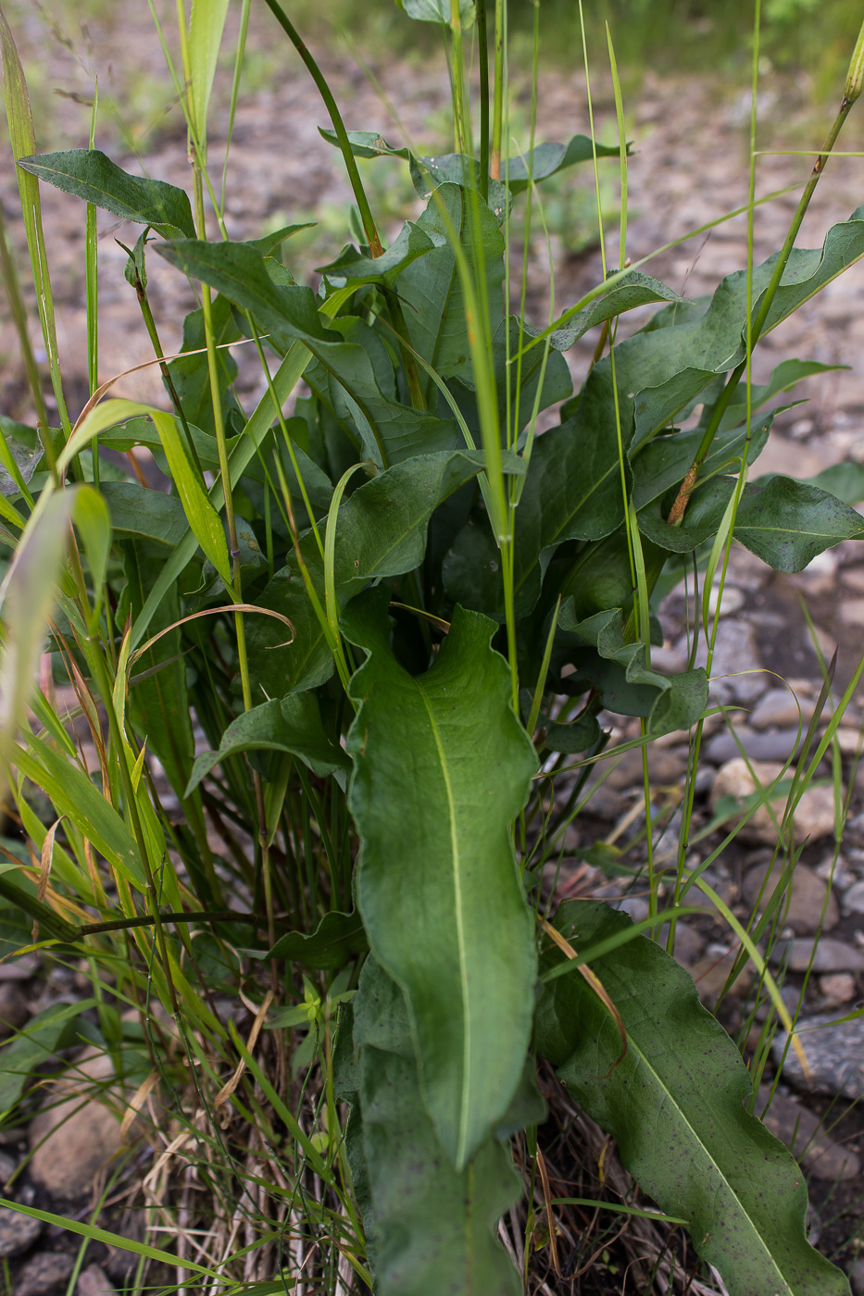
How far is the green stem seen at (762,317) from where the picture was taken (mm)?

465

